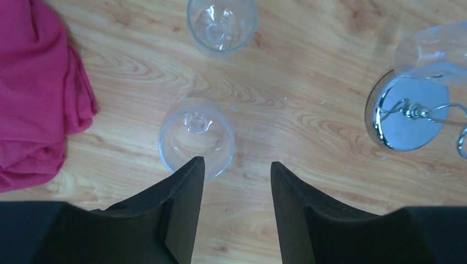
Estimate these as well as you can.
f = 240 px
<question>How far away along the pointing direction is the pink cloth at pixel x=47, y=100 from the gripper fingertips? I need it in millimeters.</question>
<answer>128 mm forward.</answer>
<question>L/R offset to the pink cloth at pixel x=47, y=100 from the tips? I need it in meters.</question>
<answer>Just about 0.232 m to the left.</answer>
